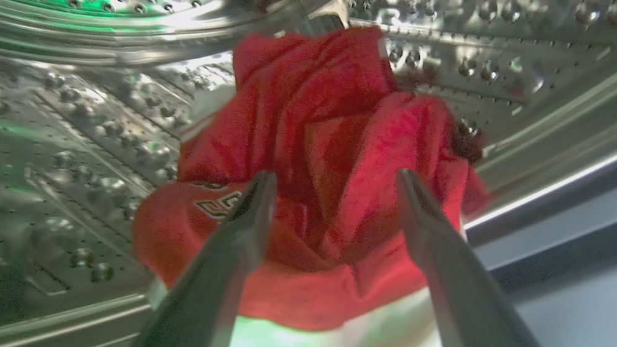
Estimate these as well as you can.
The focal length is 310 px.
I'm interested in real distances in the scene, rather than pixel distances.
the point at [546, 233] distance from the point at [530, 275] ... 1.9 cm
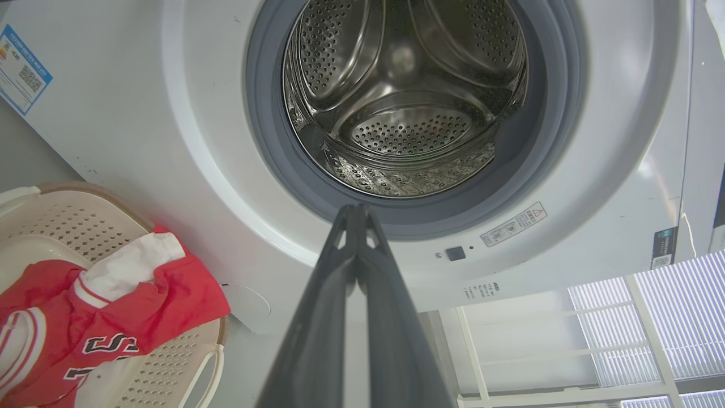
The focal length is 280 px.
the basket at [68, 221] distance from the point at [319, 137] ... 47.6 cm
